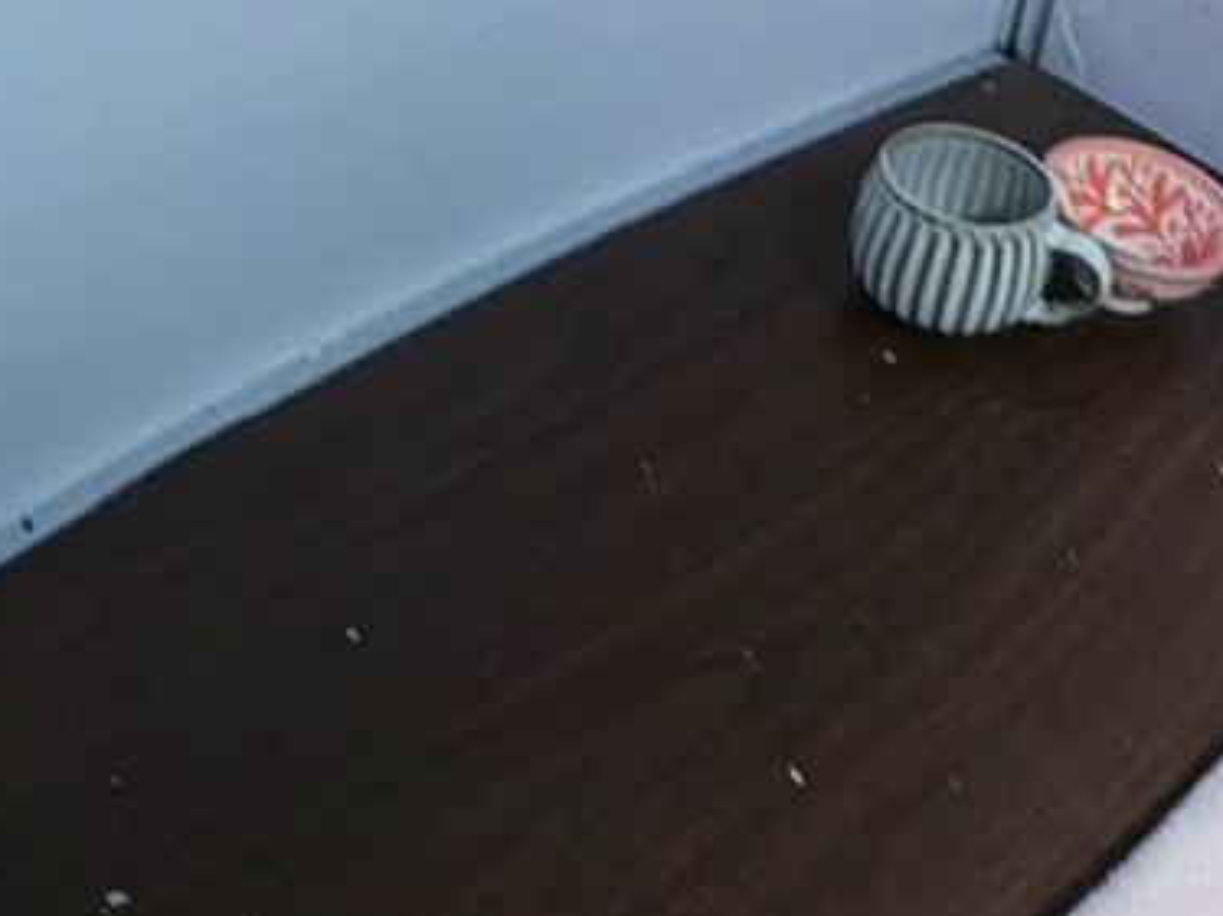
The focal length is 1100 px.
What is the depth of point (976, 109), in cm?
69.2
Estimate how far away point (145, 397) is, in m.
0.464
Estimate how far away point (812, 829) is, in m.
0.374
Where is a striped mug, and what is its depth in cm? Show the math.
Pixel: (963, 246)
Opposite edges: (851, 230), (1074, 230)
Apparent span = 1074 - 851 = 223 px
Real span ≈ 10.6 cm
Distance from the camera = focal length × real span / apparent span = 1100 × 10.6 / 223 = 52.3 cm
